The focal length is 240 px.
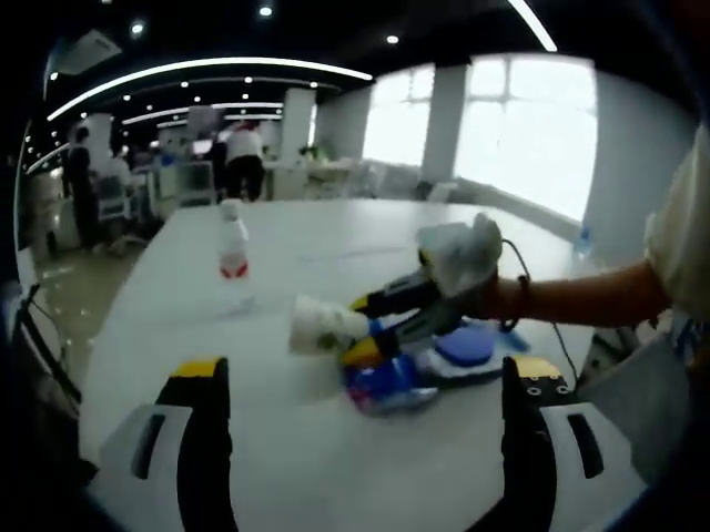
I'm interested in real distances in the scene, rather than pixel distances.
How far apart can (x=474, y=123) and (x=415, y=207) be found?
6.671 ft

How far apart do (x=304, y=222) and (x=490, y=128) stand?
8.380 ft

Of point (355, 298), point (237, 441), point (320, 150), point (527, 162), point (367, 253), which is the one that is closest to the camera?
point (237, 441)

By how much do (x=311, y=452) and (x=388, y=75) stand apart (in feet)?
15.949

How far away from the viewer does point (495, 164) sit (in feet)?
7.245

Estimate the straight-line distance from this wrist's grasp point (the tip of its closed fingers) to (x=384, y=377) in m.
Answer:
0.148

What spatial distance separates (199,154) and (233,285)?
10.071 ft

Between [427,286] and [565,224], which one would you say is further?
[565,224]

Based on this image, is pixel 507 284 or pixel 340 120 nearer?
pixel 507 284

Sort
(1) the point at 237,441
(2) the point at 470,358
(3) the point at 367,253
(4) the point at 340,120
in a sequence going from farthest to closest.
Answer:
(4) the point at 340,120, (3) the point at 367,253, (2) the point at 470,358, (1) the point at 237,441

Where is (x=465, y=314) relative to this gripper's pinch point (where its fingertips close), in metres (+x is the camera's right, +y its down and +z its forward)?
(0.104, 0.004, 0.094)

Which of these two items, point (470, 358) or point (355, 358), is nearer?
point (355, 358)

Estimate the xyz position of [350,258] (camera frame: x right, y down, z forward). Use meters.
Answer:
(-0.036, -0.004, 0.576)

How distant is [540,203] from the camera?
5.973 feet

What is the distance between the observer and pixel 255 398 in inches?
8.49

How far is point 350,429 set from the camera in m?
0.203

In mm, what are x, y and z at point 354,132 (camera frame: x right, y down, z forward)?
(-220, -2767, 4581)

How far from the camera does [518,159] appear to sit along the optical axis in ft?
6.359

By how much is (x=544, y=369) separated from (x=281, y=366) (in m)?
0.282

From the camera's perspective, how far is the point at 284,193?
294.6cm

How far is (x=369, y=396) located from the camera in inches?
9.09

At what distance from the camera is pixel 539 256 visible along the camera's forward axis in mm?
836

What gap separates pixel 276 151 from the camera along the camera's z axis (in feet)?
17.116

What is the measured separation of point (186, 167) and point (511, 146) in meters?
3.385

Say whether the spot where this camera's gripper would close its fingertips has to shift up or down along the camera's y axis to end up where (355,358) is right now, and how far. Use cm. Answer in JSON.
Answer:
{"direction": "down", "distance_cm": 4.9}

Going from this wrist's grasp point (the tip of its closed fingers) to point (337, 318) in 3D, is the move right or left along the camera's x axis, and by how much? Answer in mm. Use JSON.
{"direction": "left", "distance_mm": 25}

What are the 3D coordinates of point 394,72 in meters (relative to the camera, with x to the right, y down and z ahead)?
(0.539, -3.405, 3.260)
